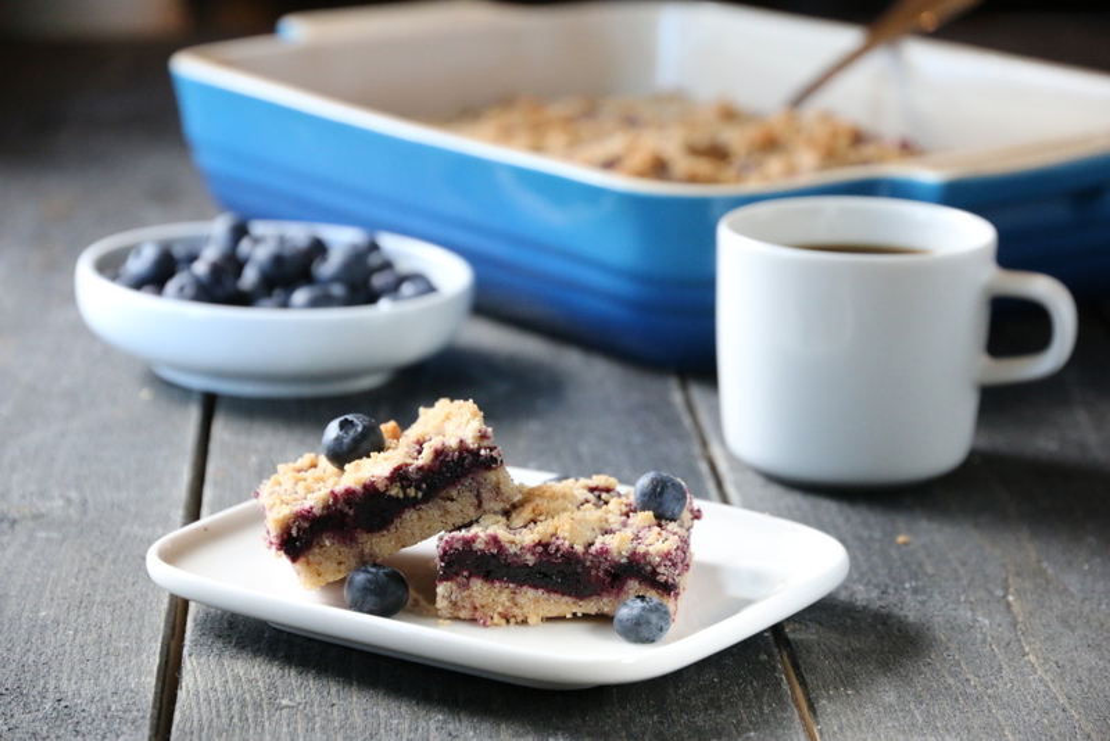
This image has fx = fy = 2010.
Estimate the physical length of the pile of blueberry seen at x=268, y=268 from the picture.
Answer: 4.2 inches
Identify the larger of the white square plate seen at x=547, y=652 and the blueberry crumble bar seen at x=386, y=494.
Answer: the white square plate
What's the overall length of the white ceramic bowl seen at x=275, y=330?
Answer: 5.0 inches
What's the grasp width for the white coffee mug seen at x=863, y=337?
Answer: 3.4 inches
